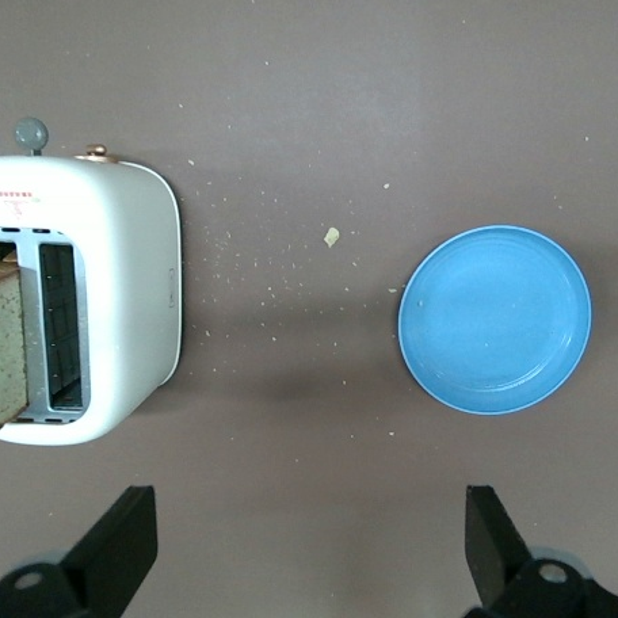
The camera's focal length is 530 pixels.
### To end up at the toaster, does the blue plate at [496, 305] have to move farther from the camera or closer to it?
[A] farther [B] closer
[B]

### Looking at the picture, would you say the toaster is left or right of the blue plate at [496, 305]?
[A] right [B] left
[B]

